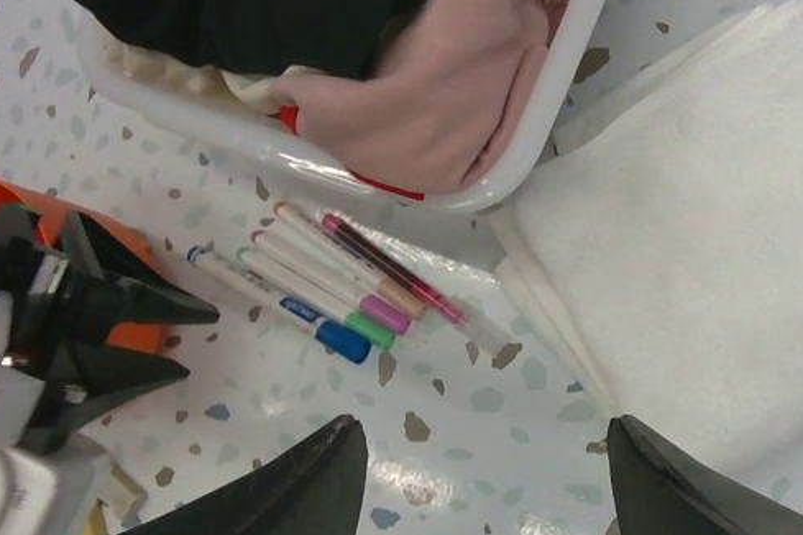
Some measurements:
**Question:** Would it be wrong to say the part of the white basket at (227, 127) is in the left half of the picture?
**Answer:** No.

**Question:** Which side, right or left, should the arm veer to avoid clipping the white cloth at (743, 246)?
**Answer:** Left.

